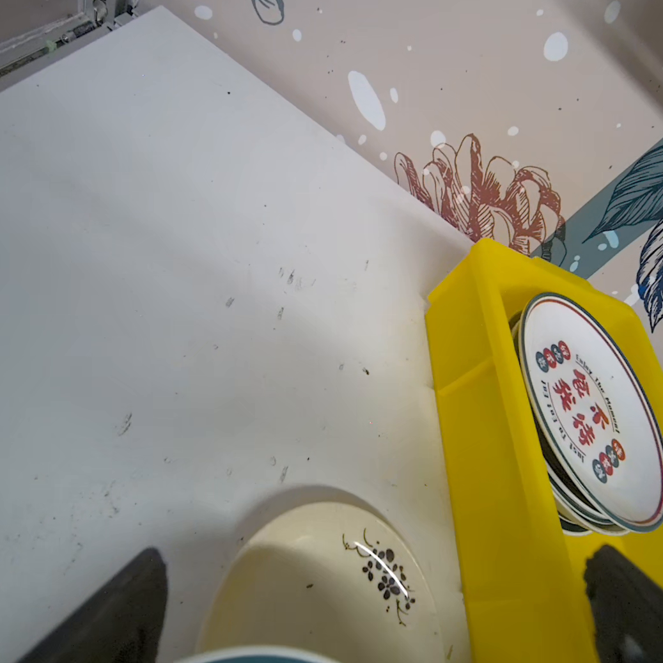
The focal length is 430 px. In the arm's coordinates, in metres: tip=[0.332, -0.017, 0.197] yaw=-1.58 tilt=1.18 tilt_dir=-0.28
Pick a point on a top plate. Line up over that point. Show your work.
Top plate: at (592, 412)
Where the gripper would land: (175, 627)
Gap right in the image ≈ 0.308 m
Gap up in the image ≈ 0.155 m
Image right, in the arm's axes = (cos(yaw), sin(yaw)) = (cos(-1.58), sin(-1.58)) = (-0.009, -1.000)
Image up, in the arm's axes = (-sin(yaw), cos(yaw)) = (1.000, -0.009)
Move = gap right × image right + gap up × image up = 0.308 × (-0.009, -1.000) + 0.155 × (1.000, -0.009) = (0.152, -0.309) m
New position = tip + move = (0.332, -0.017) + (0.152, -0.309) = (0.484, -0.326) m
Length of the move = √(0.152² + (-0.309)²) = 0.344 m
Lined up before moving (within 0.02 m)? 0.344 ≥ 0.02, so no
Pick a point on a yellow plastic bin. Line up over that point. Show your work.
Yellow plastic bin: at (520, 561)
Where the gripper would land: (175, 627)
Gap right in the image ≈ 0.182 m
Gap up in the image ≈ 0.032 m
Image right, in the arm's axes = (cos(yaw), sin(yaw)) = (cos(-1.58), sin(-1.58)) = (-0.009, -1.000)
Image up, in the arm's axes = (-sin(yaw), cos(yaw)) = (1.000, -0.009)
Move = gap right × image right + gap up × image up = 0.182 × (-0.009, -1.000) + 0.032 × (1.000, -0.009) = (0.030, -0.182) m
New position = tip + move = (0.332, -0.017) + (0.030, -0.182) = (0.362, -0.199) m
Length of the move = √(0.030² + (-0.182)²) = 0.184 m
Lined up before moving (within 0.02 m)? 0.184 ≥ 0.02, so no
